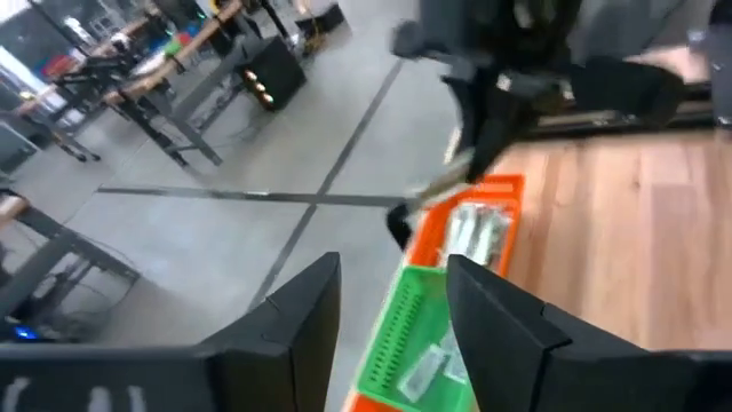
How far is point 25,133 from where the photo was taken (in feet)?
16.596

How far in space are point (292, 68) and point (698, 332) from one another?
347.5 cm

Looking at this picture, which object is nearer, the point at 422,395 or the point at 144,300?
the point at 422,395

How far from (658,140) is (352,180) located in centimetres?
177.9

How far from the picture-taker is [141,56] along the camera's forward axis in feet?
9.881

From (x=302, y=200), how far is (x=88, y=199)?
3392mm

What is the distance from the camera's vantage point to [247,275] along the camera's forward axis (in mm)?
2059

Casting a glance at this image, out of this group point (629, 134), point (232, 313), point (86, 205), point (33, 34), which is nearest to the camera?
point (629, 134)

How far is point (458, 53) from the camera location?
0.238 meters

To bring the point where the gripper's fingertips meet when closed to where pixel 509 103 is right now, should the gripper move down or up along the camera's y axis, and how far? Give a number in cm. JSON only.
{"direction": "up", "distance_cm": 8.4}

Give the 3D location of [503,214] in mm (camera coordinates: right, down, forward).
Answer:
(168, 7, 459)

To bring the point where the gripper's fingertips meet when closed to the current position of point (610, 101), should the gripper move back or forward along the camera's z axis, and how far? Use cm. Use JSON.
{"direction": "forward", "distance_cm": 7.4}

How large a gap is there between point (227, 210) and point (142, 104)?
1310mm

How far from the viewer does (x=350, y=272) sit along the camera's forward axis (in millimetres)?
1721

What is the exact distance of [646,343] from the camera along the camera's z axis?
0.335m

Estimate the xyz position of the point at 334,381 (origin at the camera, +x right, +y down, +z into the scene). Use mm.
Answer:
(-128, 653, 1398)

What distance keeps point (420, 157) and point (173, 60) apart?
6.930 feet

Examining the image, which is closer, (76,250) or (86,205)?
(76,250)

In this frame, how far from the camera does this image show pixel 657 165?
440 millimetres

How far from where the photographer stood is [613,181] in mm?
452

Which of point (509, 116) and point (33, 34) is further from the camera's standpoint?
point (33, 34)

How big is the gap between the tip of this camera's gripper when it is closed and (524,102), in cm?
16.2

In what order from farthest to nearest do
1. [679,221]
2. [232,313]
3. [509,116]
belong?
[232,313] → [679,221] → [509,116]

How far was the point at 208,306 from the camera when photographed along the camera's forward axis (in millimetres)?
2038

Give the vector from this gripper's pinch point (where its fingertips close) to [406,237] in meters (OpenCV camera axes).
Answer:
(0.049, 0.025, 0.462)

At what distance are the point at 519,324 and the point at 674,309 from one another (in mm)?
383

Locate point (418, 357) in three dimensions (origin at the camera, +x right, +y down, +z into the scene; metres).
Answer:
(0.057, 0.169, 0.419)
